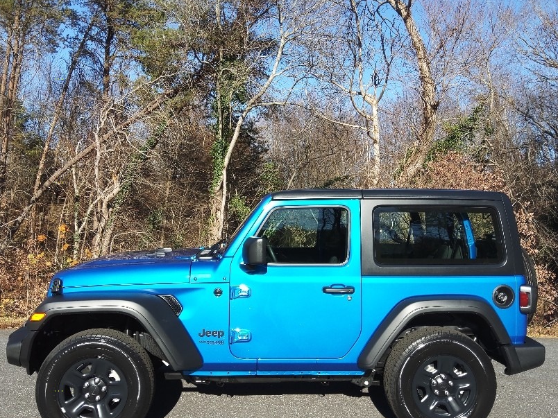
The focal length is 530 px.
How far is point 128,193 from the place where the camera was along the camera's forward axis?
13.7 m

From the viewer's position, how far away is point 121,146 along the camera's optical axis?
12043 mm

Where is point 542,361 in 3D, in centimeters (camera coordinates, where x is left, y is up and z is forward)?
(-205, -119, 418)

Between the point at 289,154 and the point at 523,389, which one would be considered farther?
the point at 289,154

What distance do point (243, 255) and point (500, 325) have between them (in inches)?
79.7

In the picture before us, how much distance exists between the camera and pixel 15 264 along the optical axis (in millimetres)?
11473

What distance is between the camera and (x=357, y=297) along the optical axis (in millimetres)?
4072

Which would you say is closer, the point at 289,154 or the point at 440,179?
the point at 440,179

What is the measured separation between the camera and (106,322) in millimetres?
4244

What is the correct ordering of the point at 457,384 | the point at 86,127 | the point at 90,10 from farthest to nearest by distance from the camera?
the point at 90,10 → the point at 86,127 → the point at 457,384

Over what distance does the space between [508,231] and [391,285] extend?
3.49ft

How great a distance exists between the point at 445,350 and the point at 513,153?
1460 centimetres

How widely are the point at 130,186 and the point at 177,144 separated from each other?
1982 millimetres

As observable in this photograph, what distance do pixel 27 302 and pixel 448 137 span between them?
10617 millimetres

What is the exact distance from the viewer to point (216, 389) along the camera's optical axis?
16.1ft

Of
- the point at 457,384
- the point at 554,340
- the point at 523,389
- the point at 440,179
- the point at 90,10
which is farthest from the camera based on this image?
the point at 90,10

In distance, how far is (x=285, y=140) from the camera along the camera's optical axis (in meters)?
21.5

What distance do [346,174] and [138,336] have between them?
589 inches

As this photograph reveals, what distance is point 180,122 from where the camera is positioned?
565 inches

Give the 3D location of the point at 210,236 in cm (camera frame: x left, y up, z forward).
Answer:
(188, -76, 1463)

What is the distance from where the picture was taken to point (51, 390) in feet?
12.5

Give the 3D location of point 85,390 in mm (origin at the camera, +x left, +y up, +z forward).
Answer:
(1419, -1330, 3882)

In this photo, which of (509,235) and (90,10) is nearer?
(509,235)
